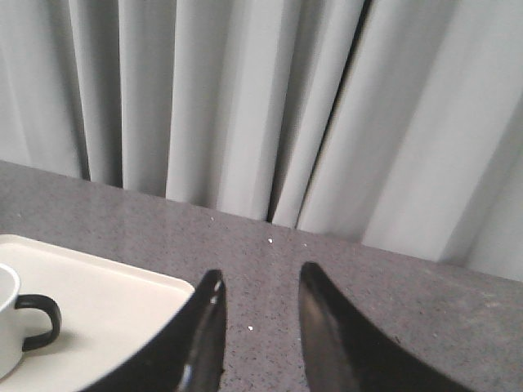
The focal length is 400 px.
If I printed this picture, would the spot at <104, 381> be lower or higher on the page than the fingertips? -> lower
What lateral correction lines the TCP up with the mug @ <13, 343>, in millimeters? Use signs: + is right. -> -234
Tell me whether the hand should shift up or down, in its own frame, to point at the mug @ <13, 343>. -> down
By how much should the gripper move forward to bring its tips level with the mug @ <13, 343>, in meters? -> 0.20
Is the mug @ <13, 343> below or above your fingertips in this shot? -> below
